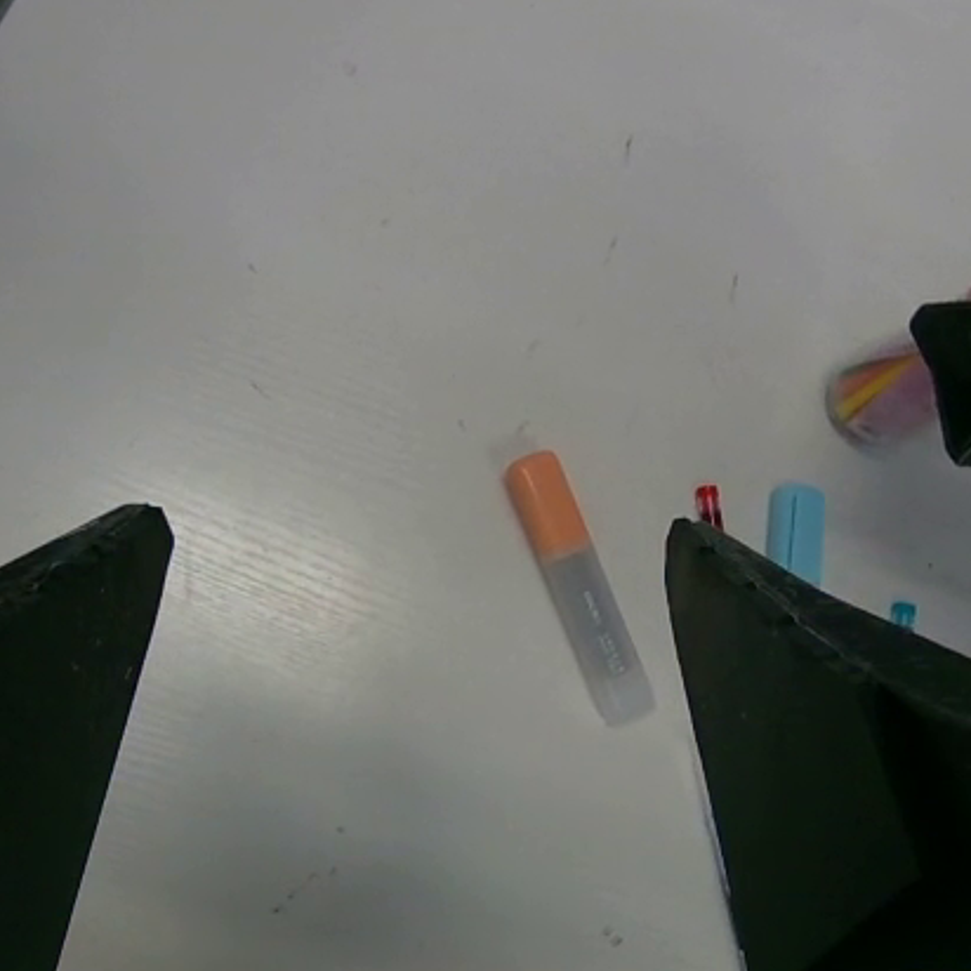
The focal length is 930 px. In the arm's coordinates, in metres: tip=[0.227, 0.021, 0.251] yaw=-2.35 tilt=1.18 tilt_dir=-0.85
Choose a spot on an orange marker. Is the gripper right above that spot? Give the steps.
Orange marker: pixel (545, 503)
Where the gripper would land: (324, 637)
Error right in the image: about 0.088 m
Error up in the image: about 0.056 m
Image right, in the arm's axes = (cos(yaw), sin(yaw)) = (cos(-2.35), sin(-2.35)) = (-0.703, -0.711)
Image up, in the arm's axes = (-sin(yaw), cos(yaw)) = (0.711, -0.703)
Move = error right * image right + error up * image up = 0.088 * (-0.703, -0.711) + 0.056 * (0.711, -0.703) = (-0.022, -0.102) m
Goal = tip + move = (0.227, 0.021) + (-0.022, -0.102) = (0.205, -0.081) m
Length of the move = sqrt((-0.022)^2 + (-0.102)^2) = 0.104 m
Lined up (within 0.02 m)? 0.104 >= 0.02, so no
